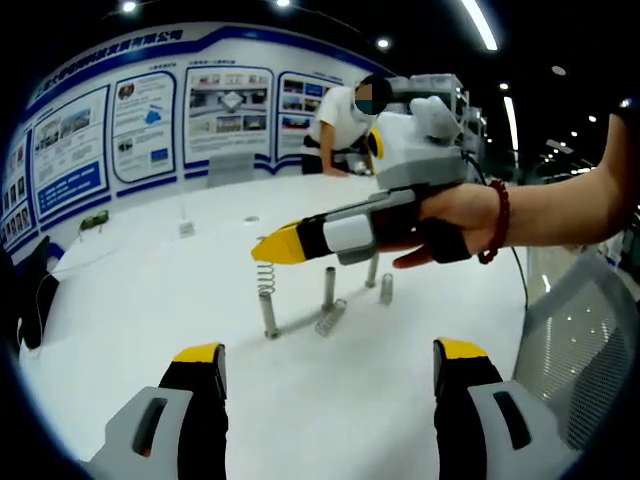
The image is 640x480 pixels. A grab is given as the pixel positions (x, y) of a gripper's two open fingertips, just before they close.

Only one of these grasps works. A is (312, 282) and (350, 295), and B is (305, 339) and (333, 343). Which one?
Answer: A

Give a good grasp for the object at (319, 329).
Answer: [[320, 300], [337, 283]]

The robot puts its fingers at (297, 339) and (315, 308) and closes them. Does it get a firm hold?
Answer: No

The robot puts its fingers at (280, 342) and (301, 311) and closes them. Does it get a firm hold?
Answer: No

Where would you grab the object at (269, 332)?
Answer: [[252, 320], [285, 315]]

